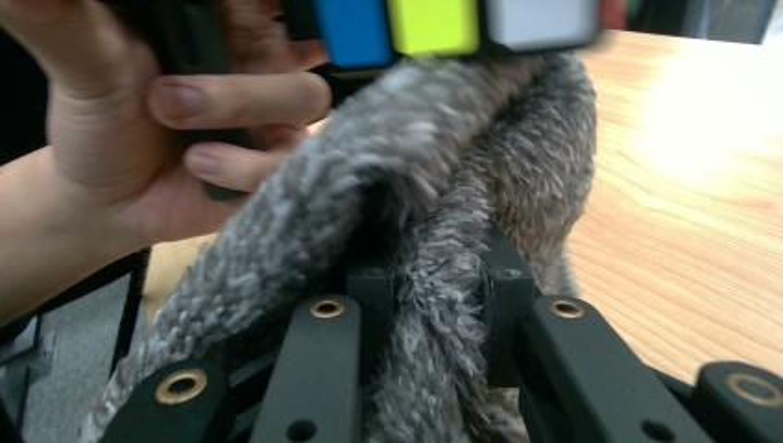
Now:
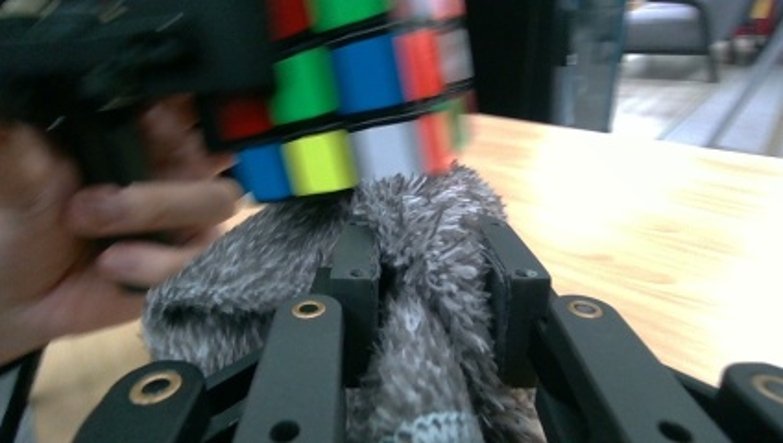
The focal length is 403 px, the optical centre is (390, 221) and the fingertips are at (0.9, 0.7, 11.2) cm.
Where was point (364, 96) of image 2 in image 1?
out of view
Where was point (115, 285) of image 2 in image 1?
[203, 188]
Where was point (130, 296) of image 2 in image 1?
[220, 199]
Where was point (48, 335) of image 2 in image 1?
[143, 240]
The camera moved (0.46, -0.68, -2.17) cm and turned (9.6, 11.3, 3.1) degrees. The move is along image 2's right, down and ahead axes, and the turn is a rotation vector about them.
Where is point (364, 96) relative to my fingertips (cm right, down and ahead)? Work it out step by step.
Match in image 1: out of view, so can't triangulate
Depth by eye ≈ 9.4 cm
Right of the camera = (x - centre x) · depth / focal length = (364 - 390) · 9.4 / 403 = -0.6 cm
Down from the camera = (y - centre y) · depth / focal length = (96 - 221) · 9.4 / 403 = -2.9 cm
Offset = (right, down, depth) - fingertips = (-0.6, -2.9, 9.4) - (0.9, 0.7, 11.2) = (-1.5, -3.6, -1.8) cm
Between the fingers? no
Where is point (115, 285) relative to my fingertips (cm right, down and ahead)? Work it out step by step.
Match in image 1: (203, 188)
Lens distortion: small, but the point shifts too little to triangulate reliably
Depth by eye ≈ 17.3 cm
Right of the camera = (x - centre x) · depth / focal length = (115 - 390) · 17.3 / 403 = -11.8 cm
Down from the camera = (y - centre y) · depth / focal length = (285 - 221) · 17.3 / 403 = 2.7 cm
Offset = (right, down, depth) - fingertips = (-11.8, 2.7, 17.3) - (0.9, 0.7, 11.2) = (-12.7, 2.0, 6.1) cm
Between the fingers? no
